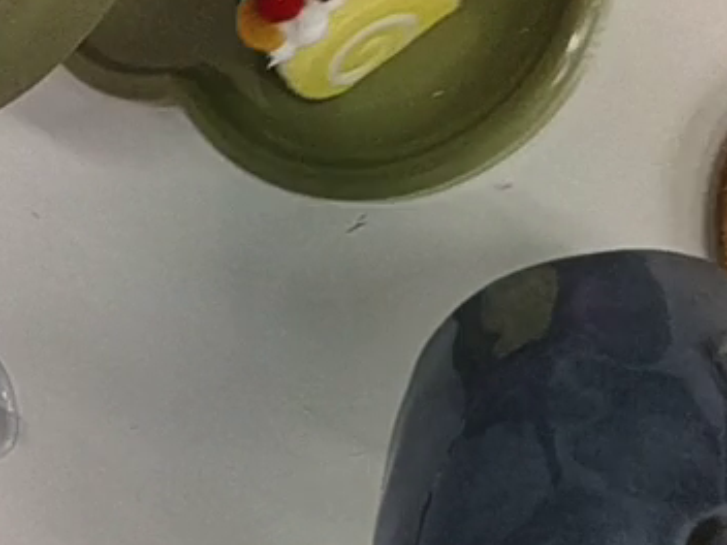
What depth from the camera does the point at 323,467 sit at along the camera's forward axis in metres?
0.261

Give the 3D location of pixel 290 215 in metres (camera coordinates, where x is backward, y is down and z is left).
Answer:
(-0.254, -0.021, 0.027)

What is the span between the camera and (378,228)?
0.794 feet

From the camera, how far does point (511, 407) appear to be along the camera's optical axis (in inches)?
3.62

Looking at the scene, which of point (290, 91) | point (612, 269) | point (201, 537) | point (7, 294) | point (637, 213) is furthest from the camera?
point (7, 294)

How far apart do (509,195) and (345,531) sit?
0.465 ft

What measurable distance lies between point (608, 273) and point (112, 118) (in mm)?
233

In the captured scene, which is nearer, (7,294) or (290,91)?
(290,91)

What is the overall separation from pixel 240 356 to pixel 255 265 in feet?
0.119

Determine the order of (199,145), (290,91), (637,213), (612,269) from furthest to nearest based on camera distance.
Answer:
(199,145) > (290,91) > (637,213) > (612,269)

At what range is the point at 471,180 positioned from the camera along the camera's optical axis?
0.228 metres

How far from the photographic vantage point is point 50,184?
0.978 feet

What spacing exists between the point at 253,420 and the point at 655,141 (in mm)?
179

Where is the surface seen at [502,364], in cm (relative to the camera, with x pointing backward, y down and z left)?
(-10.1, 1.3, -2.0)

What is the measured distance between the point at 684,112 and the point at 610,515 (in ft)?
0.543

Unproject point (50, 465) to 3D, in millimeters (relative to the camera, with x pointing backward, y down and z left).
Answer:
(-321, 94, 158)

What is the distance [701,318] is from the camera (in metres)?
0.097

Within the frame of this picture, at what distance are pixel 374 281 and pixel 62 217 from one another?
151 millimetres

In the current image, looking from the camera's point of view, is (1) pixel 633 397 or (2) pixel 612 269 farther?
(2) pixel 612 269

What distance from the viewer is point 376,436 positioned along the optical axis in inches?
9.86

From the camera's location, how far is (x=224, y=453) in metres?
0.278

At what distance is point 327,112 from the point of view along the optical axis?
0.238m

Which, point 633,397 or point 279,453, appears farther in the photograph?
point 279,453
